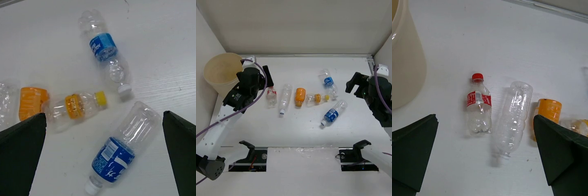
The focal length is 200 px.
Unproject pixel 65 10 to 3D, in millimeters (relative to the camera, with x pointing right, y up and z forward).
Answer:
(-95, 254, 581)

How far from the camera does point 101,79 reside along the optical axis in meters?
0.494

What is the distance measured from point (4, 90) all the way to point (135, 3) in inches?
16.85

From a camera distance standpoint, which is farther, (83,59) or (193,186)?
(83,59)

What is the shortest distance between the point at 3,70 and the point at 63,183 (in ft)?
1.187

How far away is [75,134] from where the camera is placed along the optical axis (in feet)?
1.576

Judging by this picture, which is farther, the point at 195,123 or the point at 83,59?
the point at 83,59

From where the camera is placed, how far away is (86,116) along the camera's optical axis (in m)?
0.481

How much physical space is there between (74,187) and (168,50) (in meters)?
0.377

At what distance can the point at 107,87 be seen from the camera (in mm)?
483

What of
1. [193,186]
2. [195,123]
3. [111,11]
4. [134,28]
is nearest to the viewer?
[193,186]

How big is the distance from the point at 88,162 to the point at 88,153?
0.020 meters

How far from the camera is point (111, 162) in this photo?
380 millimetres

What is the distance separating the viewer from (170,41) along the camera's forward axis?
0.462m

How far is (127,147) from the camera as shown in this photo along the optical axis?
388mm

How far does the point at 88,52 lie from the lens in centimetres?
52.3

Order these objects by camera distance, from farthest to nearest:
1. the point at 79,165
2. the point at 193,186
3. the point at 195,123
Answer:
the point at 79,165, the point at 195,123, the point at 193,186

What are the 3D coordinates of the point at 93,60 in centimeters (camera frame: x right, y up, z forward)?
(-1.1, 9.6, 51.3)

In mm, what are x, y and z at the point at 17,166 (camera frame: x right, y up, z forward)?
(-42, -36, 109)

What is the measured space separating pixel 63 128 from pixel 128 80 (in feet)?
0.642

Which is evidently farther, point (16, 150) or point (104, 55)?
point (104, 55)

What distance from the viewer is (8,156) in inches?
3.95

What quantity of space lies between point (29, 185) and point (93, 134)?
0.346 meters
